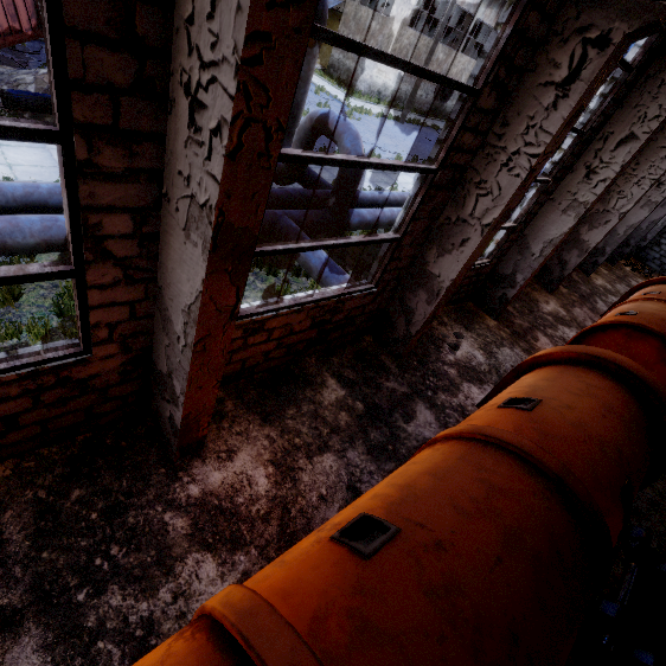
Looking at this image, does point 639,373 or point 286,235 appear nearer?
point 639,373

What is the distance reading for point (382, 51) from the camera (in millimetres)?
3580

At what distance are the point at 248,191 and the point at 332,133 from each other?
759 centimetres

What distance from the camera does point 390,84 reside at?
33.7 metres

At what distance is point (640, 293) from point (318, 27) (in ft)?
41.1

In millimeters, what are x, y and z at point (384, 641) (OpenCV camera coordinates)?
(299, 1808, 2155)

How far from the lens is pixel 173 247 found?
317 centimetres

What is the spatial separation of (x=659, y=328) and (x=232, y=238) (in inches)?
351

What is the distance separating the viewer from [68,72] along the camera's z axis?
7.40 feet

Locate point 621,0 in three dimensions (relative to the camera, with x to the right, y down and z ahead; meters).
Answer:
(3.11, -3.58, 4.41)

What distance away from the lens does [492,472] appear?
3561mm

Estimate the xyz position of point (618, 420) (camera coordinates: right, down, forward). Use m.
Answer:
(3.57, 1.11, 4.89)

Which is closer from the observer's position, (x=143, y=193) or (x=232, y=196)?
(x=232, y=196)

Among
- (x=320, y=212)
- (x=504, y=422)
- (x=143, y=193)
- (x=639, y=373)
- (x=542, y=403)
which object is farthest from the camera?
(x=320, y=212)

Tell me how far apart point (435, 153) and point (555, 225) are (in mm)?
5238

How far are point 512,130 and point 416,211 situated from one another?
1.56 metres

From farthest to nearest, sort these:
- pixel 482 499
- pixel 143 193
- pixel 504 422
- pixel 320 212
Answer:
pixel 320 212 → pixel 504 422 → pixel 482 499 → pixel 143 193

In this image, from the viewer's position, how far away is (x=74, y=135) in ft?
8.08

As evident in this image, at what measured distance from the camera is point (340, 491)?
5.35 m

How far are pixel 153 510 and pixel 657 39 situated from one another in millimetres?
10759

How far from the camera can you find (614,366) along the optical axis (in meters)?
5.72

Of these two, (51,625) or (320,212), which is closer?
(51,625)

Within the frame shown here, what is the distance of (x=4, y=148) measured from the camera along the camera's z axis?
898 cm
